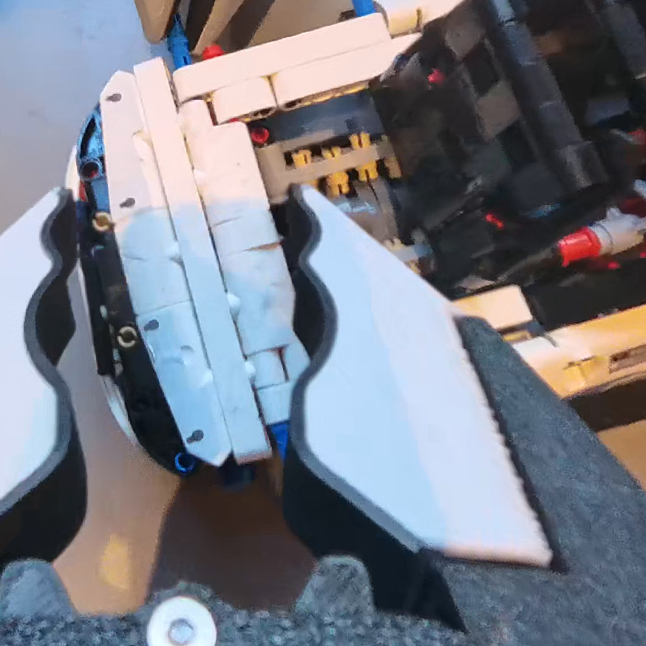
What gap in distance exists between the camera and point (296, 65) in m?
0.15

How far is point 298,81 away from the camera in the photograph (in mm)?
148

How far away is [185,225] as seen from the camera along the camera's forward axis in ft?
0.47

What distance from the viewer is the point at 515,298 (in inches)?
5.79

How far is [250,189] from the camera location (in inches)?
5.75

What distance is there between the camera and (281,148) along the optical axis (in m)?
0.16
